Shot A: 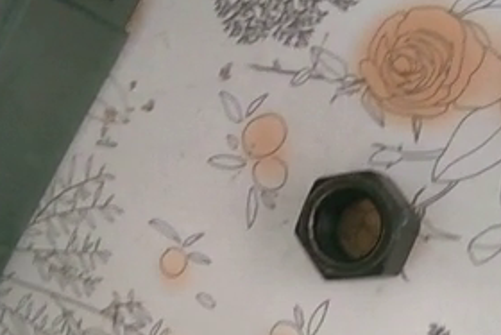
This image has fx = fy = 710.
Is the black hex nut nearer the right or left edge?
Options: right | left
right
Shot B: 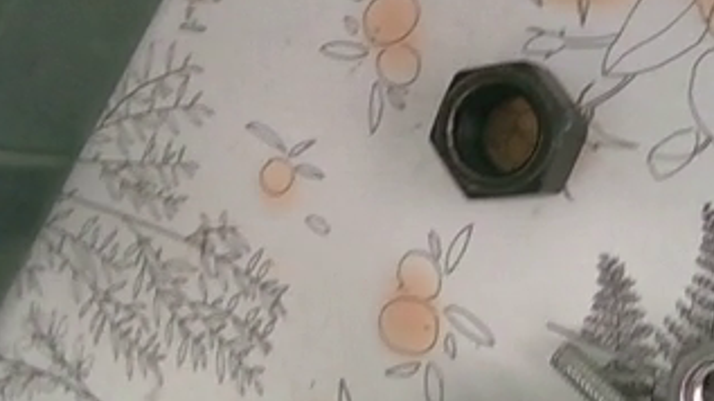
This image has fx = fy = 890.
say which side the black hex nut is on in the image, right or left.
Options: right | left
right
